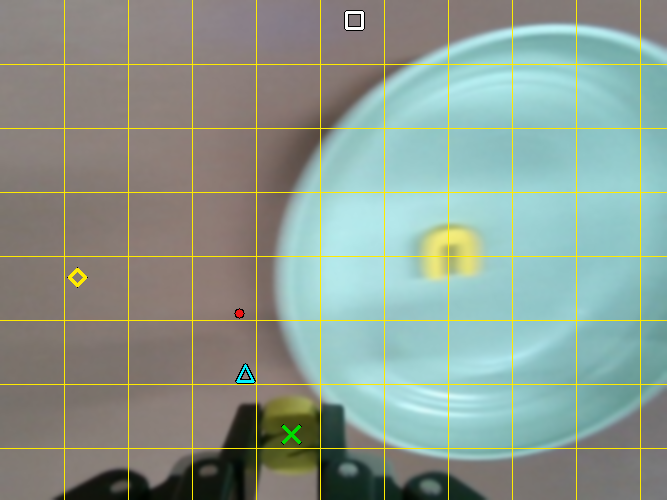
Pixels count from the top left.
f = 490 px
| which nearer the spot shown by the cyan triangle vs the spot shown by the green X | spot shown by the green X |
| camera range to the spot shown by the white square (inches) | 7.4 |
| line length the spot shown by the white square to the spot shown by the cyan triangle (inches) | 6.7 |
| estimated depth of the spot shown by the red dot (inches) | 9.2 |
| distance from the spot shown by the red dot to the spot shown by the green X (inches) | 3.8 |
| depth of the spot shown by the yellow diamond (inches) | 8.8 |
